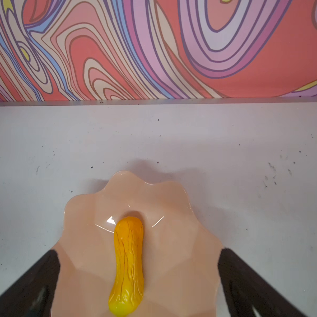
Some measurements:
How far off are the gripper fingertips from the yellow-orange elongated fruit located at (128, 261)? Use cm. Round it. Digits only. 18
